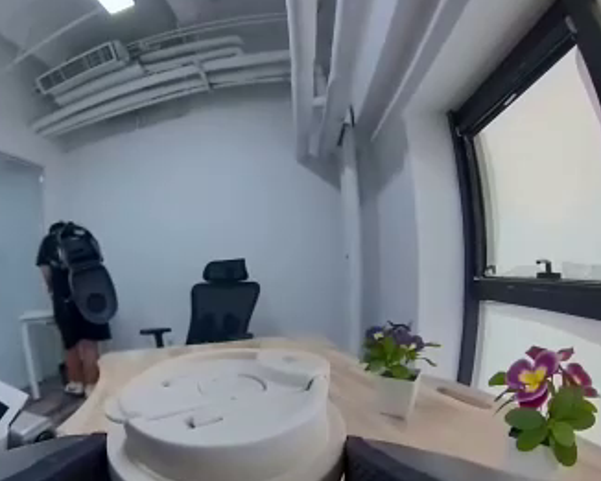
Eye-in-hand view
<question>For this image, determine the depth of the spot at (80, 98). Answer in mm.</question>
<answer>2205 mm</answer>
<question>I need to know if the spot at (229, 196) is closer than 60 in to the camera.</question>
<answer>no</answer>
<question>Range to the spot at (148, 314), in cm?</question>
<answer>236.0 cm</answer>
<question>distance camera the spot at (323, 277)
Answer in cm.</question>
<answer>249.2 cm</answer>
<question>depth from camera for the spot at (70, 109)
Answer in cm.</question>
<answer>218.4 cm</answer>
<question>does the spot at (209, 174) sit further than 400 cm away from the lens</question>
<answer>no</answer>
